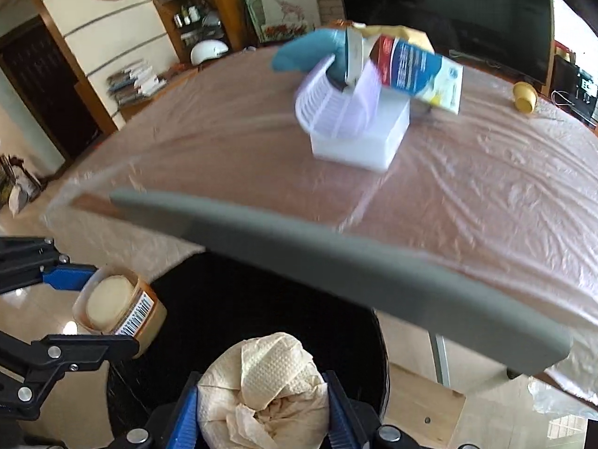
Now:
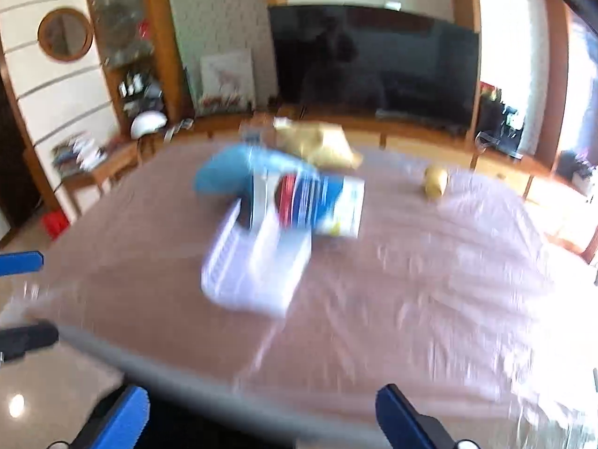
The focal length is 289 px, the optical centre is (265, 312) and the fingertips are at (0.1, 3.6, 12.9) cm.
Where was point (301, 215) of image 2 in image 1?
[400, 76]
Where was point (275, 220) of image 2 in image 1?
[373, 75]
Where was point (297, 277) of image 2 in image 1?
[399, 137]
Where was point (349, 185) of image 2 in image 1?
[447, 62]
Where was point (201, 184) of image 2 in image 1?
[280, 62]
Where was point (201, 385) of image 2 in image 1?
[301, 224]
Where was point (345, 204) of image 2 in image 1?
[444, 78]
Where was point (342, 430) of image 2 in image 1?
[477, 289]
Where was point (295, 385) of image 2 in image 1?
[405, 241]
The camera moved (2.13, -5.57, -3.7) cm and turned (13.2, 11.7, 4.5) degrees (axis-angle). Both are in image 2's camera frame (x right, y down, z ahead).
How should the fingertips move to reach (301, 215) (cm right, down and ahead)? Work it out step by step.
Match in image 1: (400, 76)
Lens distortion: too large to triangulate
Depth by eye ≈ 22.2 cm
Right of the camera ≈ 2.9 cm
Down from the camera ≈ -7.8 cm
From the fingertips = (right, down, depth) - fingertips = (2.9, -7.8, 22.2) - (0.1, 3.6, 12.9) = (2.8, -11.4, 9.3) cm
Between the fingers? no
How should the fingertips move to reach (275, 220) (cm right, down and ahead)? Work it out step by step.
Match in image 1: (373, 75)
Lens distortion: too large to triangulate
Depth by eye ≈ 22.2 cm
Right of the camera ≈ 0.8 cm
Down from the camera ≈ -7.3 cm
From the fingertips = (right, down, depth) - fingertips = (0.8, -7.3, 22.2) - (0.1, 3.6, 12.9) = (0.7, -10.9, 9.3) cm
Between the fingers? no
